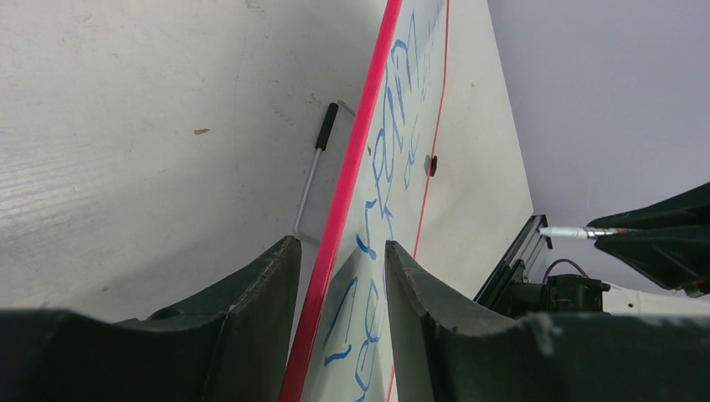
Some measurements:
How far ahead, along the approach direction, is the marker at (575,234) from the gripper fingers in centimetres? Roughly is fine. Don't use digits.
Eight centimetres.

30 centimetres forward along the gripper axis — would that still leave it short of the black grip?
No.

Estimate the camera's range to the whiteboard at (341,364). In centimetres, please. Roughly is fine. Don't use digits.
Fifteen centimetres.

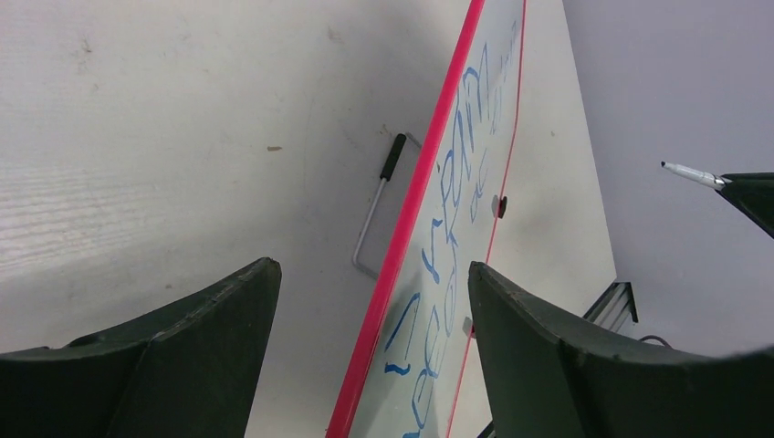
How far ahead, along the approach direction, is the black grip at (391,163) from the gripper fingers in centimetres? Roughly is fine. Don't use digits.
Twenty-one centimetres.

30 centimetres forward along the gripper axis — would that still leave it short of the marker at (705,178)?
No.

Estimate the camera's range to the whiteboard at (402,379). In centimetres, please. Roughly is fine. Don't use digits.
Seventeen centimetres.

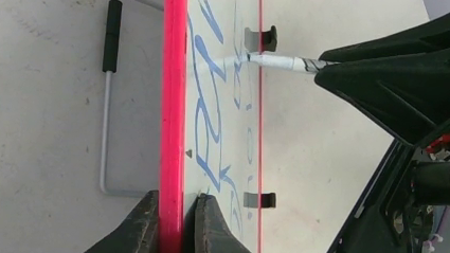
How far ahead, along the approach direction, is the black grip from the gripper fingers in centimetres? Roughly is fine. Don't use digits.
Twenty-two centimetres.

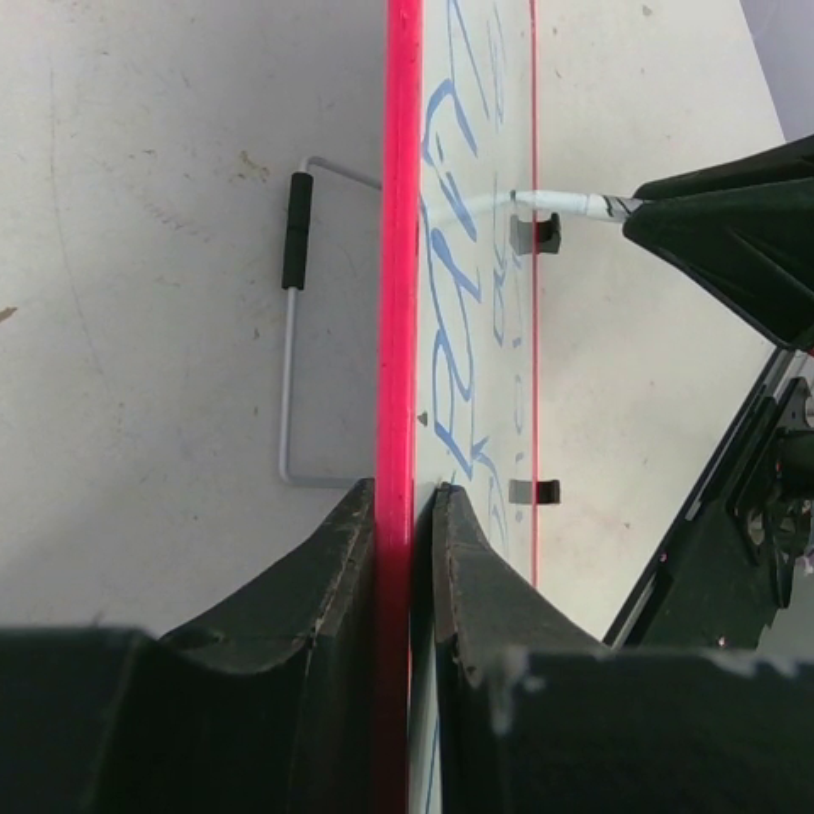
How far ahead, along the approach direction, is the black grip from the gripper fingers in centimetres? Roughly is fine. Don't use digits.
Twenty-one centimetres.

